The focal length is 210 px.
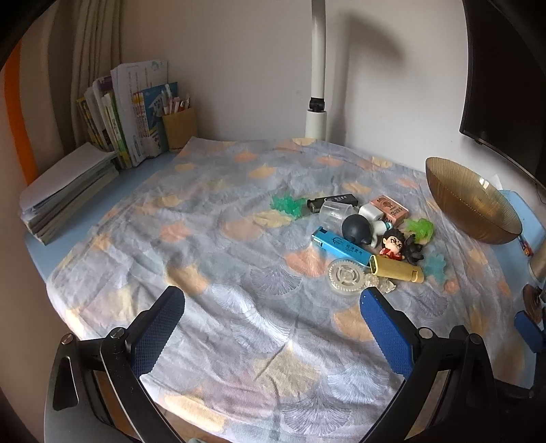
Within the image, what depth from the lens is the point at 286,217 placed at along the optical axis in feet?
0.977

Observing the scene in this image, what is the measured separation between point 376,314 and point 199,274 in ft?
0.618

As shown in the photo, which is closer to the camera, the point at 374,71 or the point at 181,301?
the point at 181,301

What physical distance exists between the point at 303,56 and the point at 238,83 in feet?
0.609

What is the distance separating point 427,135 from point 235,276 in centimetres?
54.8

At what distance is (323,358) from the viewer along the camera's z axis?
0.150 meters

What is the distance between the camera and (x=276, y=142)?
17.67 inches

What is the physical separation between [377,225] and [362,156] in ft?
0.802

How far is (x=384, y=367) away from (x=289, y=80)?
564 mm

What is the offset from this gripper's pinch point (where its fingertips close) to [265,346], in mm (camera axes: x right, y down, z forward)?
(-4, 69, 31)

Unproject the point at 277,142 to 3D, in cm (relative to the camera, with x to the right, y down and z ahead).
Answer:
(1.8, -19.2, 44.7)

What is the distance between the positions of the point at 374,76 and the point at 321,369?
55.2cm

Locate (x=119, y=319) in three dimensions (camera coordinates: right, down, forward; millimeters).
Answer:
(-163, 99, 167)

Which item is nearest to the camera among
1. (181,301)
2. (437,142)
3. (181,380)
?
(181,301)

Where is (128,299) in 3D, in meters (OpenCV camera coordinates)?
(-0.160, 0.081, 0.188)

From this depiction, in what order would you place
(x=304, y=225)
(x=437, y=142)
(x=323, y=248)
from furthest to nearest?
(x=437, y=142), (x=304, y=225), (x=323, y=248)

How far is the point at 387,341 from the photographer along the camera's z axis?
0.232 ft

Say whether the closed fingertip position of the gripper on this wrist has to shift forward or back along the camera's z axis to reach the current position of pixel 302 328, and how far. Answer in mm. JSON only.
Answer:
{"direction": "forward", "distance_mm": 42}

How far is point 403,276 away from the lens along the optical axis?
0.636ft

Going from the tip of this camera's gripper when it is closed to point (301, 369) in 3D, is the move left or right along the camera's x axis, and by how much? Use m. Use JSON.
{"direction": "right", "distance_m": 0.026}

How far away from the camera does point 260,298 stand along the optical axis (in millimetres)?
200

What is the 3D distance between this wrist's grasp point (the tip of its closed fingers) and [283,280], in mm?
90

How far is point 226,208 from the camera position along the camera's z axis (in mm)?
312

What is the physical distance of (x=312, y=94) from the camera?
37.3cm

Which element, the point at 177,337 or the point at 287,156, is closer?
the point at 177,337

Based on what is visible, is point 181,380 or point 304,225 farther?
point 304,225

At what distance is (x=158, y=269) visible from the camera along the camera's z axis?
0.223 m
